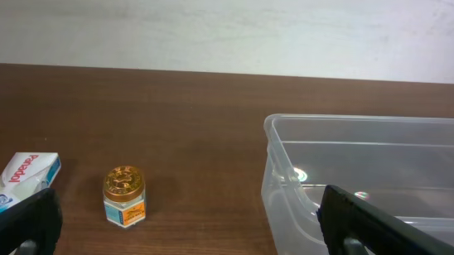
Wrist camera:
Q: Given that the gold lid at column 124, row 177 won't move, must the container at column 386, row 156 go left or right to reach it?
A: Left
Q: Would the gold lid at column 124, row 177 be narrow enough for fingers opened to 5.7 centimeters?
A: Yes
